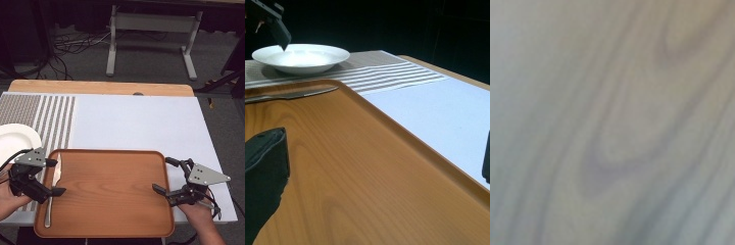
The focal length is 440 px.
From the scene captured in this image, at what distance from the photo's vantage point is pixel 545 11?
0.23 m

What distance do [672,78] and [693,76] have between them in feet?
0.04

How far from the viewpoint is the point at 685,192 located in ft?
0.62

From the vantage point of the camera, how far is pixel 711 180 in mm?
193

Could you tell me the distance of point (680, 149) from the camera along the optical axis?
0.652ft

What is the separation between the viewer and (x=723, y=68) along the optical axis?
225 mm

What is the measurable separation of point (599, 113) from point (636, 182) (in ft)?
0.12

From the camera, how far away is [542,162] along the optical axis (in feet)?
0.61

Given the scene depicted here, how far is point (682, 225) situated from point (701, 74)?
79 millimetres

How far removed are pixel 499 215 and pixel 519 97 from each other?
0.185 feet

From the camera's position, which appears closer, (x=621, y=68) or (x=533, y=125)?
(x=533, y=125)

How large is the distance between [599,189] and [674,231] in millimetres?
36

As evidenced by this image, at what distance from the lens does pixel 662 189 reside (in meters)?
0.19

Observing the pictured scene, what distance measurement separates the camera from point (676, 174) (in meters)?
0.19

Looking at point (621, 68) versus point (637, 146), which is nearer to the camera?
point (637, 146)

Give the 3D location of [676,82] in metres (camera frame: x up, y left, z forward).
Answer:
(0.019, -0.031, 0.217)

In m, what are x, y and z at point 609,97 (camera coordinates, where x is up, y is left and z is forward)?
(0.012, 0.001, 0.208)

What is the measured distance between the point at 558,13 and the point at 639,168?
0.306 feet

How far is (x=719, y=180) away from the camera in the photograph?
194 millimetres

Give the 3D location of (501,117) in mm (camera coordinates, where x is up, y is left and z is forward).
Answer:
(2, 49, 196)
